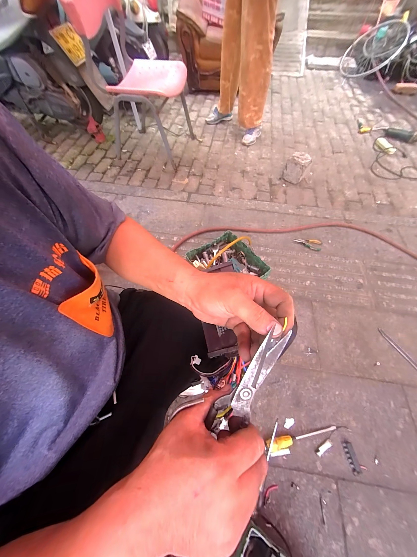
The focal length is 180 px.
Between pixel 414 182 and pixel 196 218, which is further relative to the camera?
pixel 414 182

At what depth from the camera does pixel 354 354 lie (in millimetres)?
768

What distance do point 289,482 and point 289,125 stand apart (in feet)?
8.399

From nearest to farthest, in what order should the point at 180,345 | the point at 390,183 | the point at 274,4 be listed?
the point at 180,345 < the point at 274,4 < the point at 390,183

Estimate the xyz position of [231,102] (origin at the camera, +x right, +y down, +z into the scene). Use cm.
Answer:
(20.4, -152.9, 160.6)

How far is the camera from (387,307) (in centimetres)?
88.7

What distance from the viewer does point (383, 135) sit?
5.945 feet

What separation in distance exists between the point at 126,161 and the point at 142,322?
5.103 feet

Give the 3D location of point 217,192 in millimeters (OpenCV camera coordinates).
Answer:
(66, -614, 1319)

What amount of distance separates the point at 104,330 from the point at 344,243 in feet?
4.208

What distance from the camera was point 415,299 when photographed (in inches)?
35.95

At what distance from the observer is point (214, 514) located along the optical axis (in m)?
0.156

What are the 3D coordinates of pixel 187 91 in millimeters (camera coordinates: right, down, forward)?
(-236, -2100, 2077)

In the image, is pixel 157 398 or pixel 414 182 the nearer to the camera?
pixel 157 398

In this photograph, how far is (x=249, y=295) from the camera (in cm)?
22.7

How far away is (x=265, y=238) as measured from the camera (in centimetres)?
108.6

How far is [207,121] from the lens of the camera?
179.2cm

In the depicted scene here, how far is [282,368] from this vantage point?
0.733 m

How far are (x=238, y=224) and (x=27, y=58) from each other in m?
1.735

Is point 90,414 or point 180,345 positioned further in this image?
point 180,345

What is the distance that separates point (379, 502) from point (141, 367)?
0.851 meters

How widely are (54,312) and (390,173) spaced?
7.461ft

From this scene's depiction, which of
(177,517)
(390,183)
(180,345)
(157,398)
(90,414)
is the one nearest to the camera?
(177,517)
